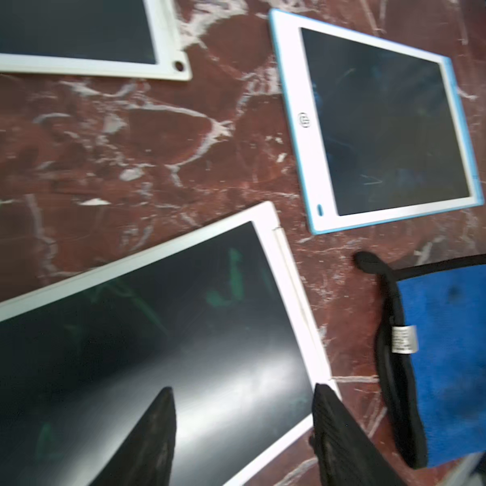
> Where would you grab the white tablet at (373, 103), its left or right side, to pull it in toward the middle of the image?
left
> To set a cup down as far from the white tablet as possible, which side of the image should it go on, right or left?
left
